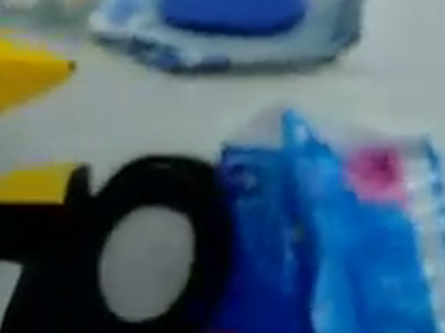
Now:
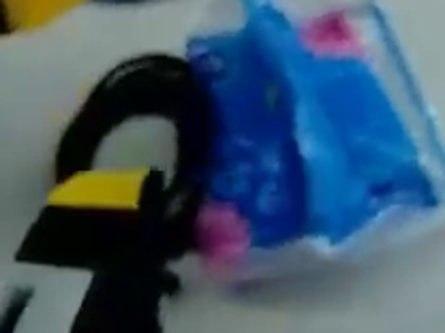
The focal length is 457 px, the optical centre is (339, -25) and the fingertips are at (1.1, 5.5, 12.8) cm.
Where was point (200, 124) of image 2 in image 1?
[218, 245]
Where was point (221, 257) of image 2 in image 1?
out of view
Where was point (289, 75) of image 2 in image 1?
[318, 225]
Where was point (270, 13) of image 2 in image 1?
[311, 148]
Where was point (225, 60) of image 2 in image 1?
[259, 178]
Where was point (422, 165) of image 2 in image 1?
out of view
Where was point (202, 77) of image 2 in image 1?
[230, 193]
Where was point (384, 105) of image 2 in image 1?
[414, 266]
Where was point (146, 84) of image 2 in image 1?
[164, 188]
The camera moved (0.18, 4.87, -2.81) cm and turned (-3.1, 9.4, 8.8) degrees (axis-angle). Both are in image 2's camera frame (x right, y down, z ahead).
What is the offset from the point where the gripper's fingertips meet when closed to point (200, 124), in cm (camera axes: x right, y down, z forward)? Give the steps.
In image 1: (218, 245)
Lens distortion: too large to triangulate
Depth ≈ 19.5 cm
Right of the camera ≈ -6.4 cm
Down from the camera ≈ 6.9 cm
From the fingertips = (right, down, depth) - fingertips = (-6.4, 6.9, 19.5) - (1.1, 5.5, 12.8) = (-7.5, 1.4, 6.7) cm
Between the fingers? no
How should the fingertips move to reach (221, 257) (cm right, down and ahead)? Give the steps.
In image 1: out of view, so can't triangulate
Depth ≈ 14.4 cm
Right of the camera ≈ -4.4 cm
Down from the camera ≈ 10.7 cm
From the fingertips = (right, down, depth) - fingertips = (-4.4, 10.7, 14.4) - (1.1, 5.5, 12.8) = (-5.5, 5.2, 1.6) cm
Between the fingers? no
